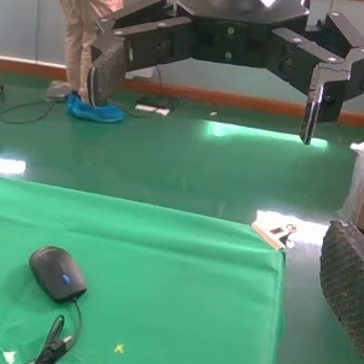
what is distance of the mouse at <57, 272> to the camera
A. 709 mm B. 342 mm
A.
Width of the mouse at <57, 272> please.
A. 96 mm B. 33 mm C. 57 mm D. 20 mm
C.
